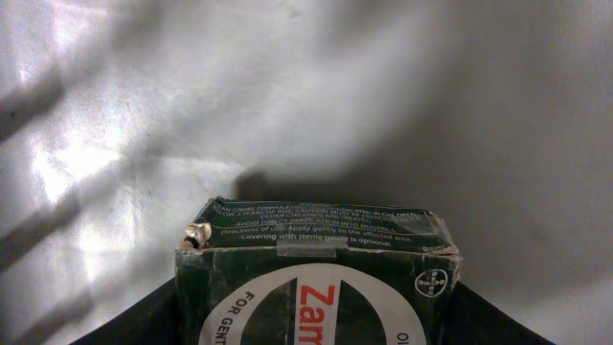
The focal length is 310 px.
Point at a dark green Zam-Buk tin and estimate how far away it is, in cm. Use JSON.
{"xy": [303, 272], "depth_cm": 6.6}
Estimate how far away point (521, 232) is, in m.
0.12
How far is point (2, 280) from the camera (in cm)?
10.0
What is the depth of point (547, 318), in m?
0.13
